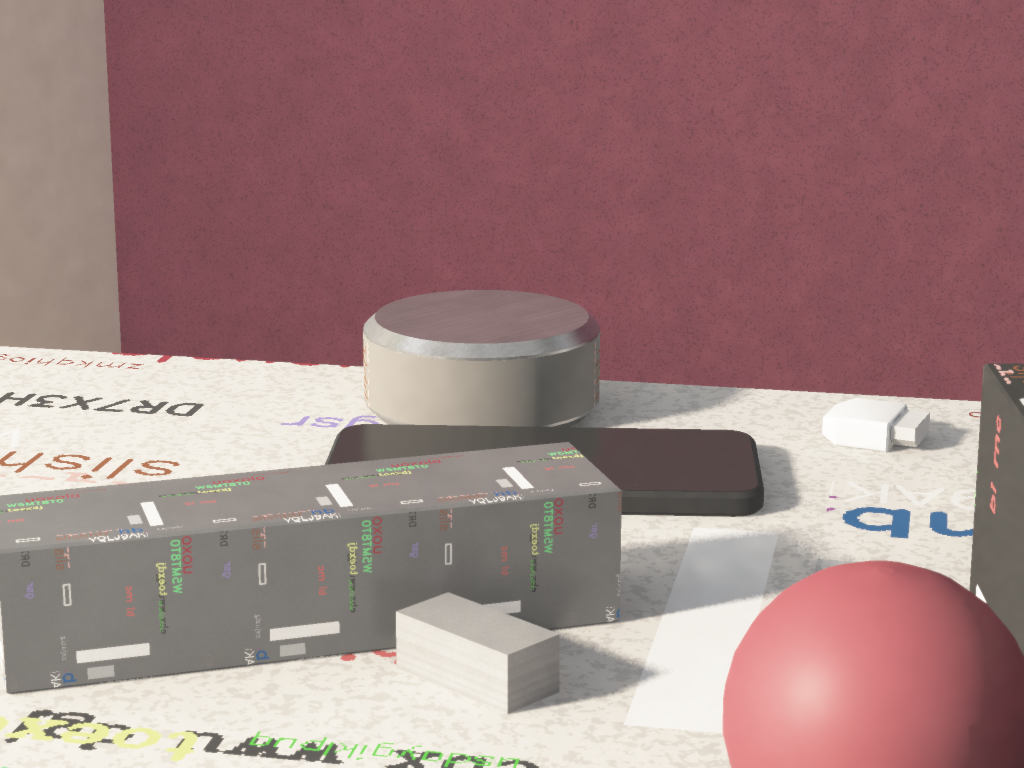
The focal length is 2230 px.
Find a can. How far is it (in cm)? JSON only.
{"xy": [482, 360], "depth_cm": 76.0}
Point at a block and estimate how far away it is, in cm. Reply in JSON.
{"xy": [478, 652], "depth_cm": 56.0}
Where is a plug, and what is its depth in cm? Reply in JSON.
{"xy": [875, 425], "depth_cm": 75.9}
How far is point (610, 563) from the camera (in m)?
0.609
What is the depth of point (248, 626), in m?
0.582
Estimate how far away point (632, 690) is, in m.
0.572
